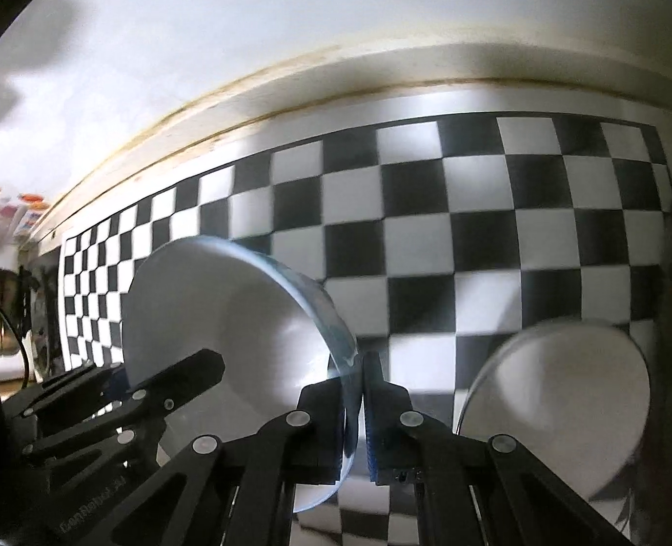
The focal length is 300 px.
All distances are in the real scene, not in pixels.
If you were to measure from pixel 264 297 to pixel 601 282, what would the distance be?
7.97 inches

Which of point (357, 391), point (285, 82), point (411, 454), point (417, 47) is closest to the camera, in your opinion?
point (411, 454)

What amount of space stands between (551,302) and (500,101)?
139 mm

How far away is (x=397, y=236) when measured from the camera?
0.19 m

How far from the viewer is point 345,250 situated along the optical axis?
0.662 ft

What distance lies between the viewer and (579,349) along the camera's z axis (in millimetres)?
96

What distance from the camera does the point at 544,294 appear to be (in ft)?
0.49

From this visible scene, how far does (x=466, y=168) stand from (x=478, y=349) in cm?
11.4

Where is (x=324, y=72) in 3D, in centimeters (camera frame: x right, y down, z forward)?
(-1.0, -14.6, 18.4)

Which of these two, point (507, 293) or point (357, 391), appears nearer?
point (357, 391)

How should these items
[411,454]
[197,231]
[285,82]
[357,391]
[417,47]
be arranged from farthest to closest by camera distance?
[197,231], [285,82], [417,47], [357,391], [411,454]

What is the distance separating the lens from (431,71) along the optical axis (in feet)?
0.56

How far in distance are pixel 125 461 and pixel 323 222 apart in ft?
0.60

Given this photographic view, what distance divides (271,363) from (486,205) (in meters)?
0.16

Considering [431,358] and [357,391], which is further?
[431,358]

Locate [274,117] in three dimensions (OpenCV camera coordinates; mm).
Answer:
(-54, -133, 230)

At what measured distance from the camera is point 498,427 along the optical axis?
0.356 feet

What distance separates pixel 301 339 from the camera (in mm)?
152

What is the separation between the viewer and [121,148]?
0.27 meters

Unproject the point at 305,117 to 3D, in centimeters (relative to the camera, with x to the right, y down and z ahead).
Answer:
(-2.6, -12.4, 21.8)

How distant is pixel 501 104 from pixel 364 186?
0.381 feet

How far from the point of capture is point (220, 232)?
247mm

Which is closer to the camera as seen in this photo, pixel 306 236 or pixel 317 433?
pixel 317 433
